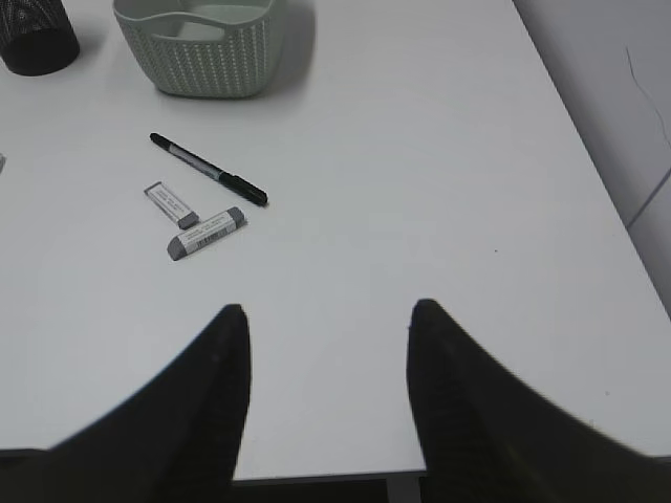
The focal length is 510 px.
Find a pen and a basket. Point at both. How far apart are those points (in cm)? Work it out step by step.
Pen: pixel (208, 169), depth ≈ 45.5 cm
Basket: pixel (200, 47), depth ≈ 46.5 cm
Difference in the image plane ≈ 11.1 cm
Depth difference = 46.5 − 45.5 = 1.0 cm
Straight-line distance = √(difference in the image plane² + depth difference²) = √(11.1² + 1.0²) = 11.1 cm
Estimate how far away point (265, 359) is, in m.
0.356
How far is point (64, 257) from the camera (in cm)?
40.7
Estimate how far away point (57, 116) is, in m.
0.507
